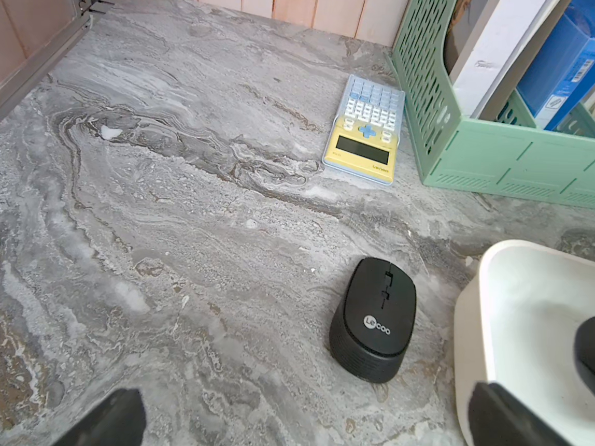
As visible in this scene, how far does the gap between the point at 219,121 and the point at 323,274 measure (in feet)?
0.668

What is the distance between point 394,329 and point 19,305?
0.268 metres

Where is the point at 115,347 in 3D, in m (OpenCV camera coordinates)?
(-0.126, 0.080, 0.251)

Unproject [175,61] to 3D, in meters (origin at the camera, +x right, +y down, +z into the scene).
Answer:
(-0.154, -0.193, 0.436)

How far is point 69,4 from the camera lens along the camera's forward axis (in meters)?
0.497

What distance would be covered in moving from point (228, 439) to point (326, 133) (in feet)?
0.969

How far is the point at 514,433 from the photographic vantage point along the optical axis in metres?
0.075

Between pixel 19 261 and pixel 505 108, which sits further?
pixel 505 108

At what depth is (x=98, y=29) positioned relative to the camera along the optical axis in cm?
44.8

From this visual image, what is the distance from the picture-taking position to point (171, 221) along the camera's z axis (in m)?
0.311

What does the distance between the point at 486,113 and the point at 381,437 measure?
1.009ft

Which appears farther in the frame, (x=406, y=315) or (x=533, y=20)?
(x=533, y=20)

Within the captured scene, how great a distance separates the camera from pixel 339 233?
0.330m

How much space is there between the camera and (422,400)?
0.261 meters

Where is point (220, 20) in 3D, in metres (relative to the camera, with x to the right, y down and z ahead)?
(-0.115, -0.282, 0.505)

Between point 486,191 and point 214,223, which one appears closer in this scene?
point 214,223

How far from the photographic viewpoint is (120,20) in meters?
0.465

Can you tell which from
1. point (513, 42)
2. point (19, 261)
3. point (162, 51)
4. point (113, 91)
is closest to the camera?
point (19, 261)

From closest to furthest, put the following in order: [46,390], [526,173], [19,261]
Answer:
[46,390] → [19,261] → [526,173]

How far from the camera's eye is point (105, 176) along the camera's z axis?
1.070 feet

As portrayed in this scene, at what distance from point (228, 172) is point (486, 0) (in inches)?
11.08

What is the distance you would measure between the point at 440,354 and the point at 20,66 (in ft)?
1.899

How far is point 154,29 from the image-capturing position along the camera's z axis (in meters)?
0.466
